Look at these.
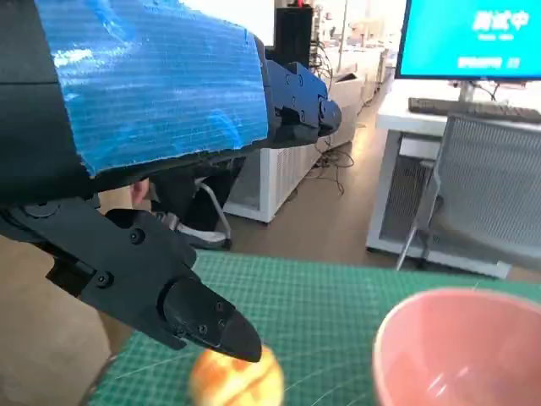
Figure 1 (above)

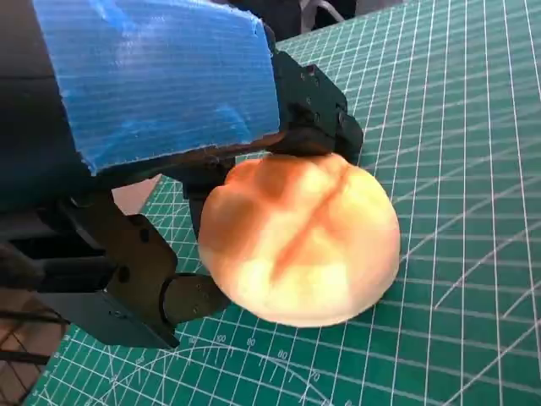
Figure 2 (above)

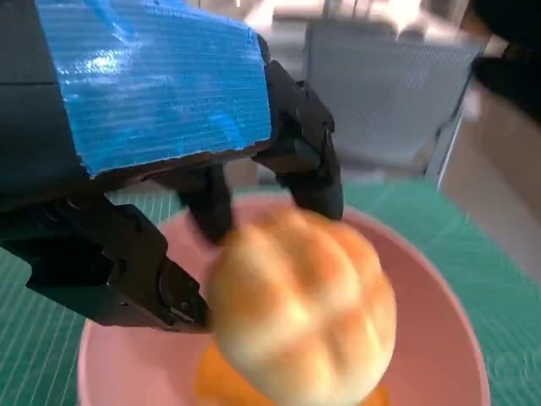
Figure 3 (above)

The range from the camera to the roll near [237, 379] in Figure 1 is 0.25 meters.
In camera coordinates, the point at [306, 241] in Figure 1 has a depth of 1.75 meters.
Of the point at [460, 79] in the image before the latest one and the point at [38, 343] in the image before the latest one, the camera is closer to the point at [460, 79] in the image before the latest one.
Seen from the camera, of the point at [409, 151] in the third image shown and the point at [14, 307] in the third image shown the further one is the point at [409, 151] in the third image shown.
